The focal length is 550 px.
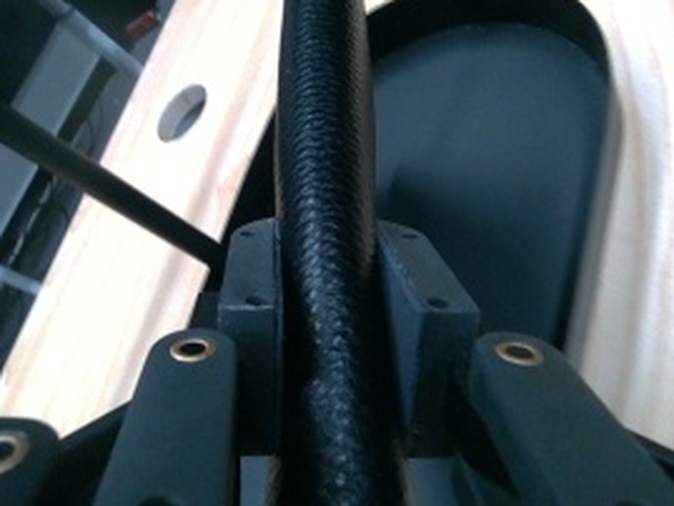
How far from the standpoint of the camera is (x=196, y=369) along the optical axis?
0.07 meters

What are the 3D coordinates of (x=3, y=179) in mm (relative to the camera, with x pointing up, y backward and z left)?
(205, -1401, 924)

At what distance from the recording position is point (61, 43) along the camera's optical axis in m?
1.48

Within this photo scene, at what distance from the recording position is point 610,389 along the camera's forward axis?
181mm

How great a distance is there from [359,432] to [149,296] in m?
0.27

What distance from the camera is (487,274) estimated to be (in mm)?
215

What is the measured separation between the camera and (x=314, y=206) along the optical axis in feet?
0.33

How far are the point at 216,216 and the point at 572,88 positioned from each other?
0.19 m

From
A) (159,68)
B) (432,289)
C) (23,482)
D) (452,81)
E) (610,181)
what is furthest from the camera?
(159,68)

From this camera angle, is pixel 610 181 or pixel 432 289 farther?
pixel 610 181

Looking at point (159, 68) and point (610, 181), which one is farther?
point (159, 68)

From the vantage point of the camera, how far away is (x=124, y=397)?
0.965 ft

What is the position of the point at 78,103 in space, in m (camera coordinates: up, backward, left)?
(0.448, -1.538, 0.775)

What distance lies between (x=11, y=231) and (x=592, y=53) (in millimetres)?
1581

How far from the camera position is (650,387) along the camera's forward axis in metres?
0.18

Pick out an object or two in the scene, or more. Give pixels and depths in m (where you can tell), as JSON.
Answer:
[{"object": "tray", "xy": [494, 161], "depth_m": 0.234}, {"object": "black braided cord", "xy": [321, 98]}]

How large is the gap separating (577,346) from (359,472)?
13.3 centimetres

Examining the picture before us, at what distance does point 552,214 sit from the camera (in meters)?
0.21
